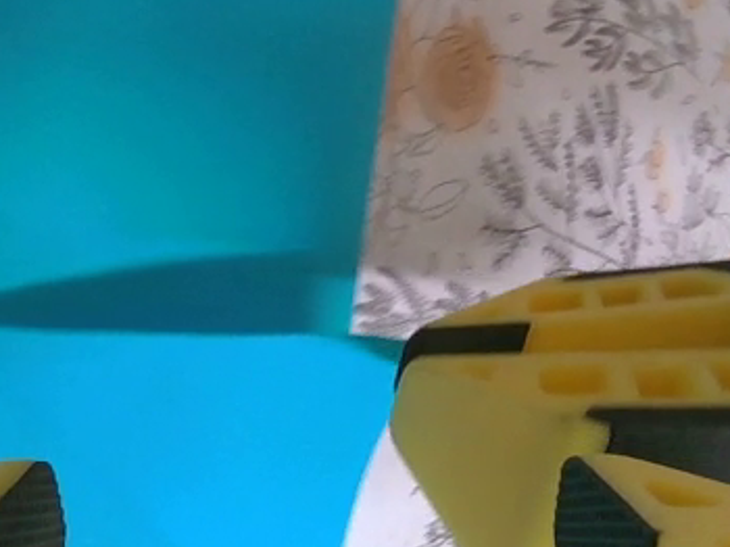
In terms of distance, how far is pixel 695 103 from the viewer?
0.314 metres

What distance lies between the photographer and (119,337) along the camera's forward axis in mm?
147

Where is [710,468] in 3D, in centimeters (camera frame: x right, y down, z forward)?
(4.4, 2.5, 11.1)

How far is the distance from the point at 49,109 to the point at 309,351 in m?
0.082

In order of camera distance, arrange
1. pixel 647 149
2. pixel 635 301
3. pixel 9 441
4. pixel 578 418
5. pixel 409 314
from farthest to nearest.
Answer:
pixel 647 149
pixel 409 314
pixel 635 301
pixel 9 441
pixel 578 418

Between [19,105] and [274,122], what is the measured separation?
5.4 centimetres

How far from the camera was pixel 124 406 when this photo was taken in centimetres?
15.1

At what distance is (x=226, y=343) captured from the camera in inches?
6.53

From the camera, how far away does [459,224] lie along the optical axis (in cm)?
21.7

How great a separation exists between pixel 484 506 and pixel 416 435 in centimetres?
1.7

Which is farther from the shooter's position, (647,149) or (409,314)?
(647,149)

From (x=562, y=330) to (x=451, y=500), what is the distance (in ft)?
0.121

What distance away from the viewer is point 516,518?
0.120 metres

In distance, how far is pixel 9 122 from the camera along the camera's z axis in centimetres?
12.4

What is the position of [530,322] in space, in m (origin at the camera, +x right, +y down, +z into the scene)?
(0.029, 0.008, 0.148)

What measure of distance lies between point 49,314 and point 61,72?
4.1 cm

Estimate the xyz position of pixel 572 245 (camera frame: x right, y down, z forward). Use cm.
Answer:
(6.5, -0.9, 26.4)

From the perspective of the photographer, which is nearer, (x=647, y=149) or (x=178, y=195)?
(x=178, y=195)

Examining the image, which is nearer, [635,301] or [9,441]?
[9,441]

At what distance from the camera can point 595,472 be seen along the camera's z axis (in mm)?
88

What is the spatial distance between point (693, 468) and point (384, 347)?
100 mm

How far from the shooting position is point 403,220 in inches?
7.88

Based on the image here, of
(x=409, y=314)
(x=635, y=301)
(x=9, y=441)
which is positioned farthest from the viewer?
(x=409, y=314)
